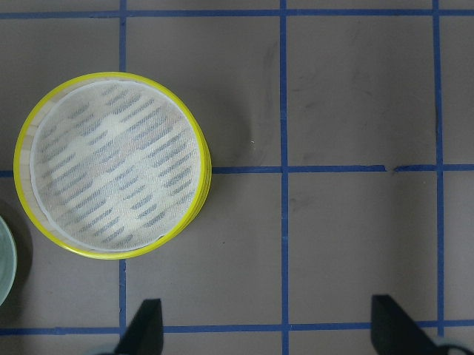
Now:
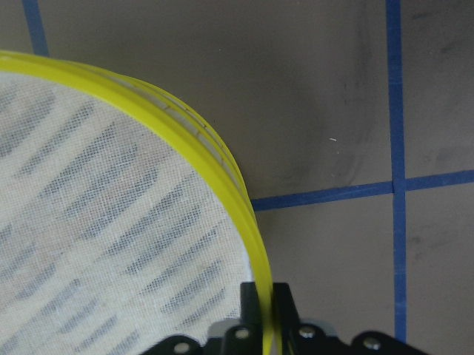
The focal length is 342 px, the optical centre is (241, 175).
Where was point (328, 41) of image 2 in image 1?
[253, 96]
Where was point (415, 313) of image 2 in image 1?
[293, 244]
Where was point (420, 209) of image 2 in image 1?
[295, 183]
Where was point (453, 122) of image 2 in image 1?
[311, 140]
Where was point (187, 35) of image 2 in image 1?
[189, 86]
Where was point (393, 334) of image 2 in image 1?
[280, 256]
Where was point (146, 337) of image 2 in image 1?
[151, 199]
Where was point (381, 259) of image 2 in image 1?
[275, 209]
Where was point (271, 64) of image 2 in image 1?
[226, 103]
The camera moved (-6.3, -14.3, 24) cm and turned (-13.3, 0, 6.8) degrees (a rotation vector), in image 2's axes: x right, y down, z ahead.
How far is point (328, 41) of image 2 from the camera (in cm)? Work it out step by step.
Match in image 1: (253, 96)
Lens distortion: small
Corrected for the turn = (253, 96) rotated by (13.3, 0, -6.8) degrees = (239, 5)
Shift in x = 239 - 328 = -89 px
Pixels from centre = 239 - 241 = -2 px
Depth = (focal length * move right - pixels from centre * move ahead) / shift = (342 * (-6.3) - (-2) * 24) / (-89) = (-2154.6 - (-48)) / (-89) = -2106.6 / (-89) = 23.7 cm
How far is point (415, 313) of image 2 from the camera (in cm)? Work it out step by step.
Match in image 1: (293, 244)
Lens distortion: small
Corrected for the turn = (293, 244) rotated by (13.3, 0, -6.8) degrees = (295, 157)
Shift in y = 157 - 313 = -156 px
Pixels from centre = 157 - 175 = -18 px
Depth = (focal length * move down - pixels from centre * move ahead) / shift = (342 * (-14.3) - (-18) * 24) / (-156) = (-4890.6 - (-432)) / (-156) = -4458.6 / (-156) = 28.6 cm
